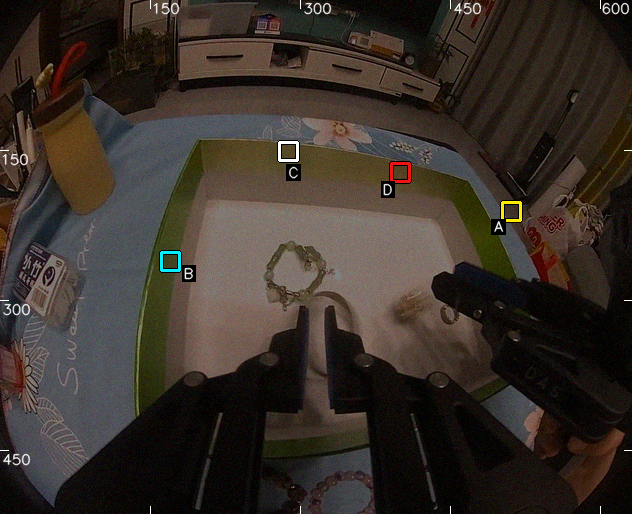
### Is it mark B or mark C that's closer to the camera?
mark B

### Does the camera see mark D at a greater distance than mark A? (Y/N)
N

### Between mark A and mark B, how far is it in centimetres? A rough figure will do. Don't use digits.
one hundred eighty-eight centimetres

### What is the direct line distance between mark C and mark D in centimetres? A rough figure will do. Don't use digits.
ten centimetres

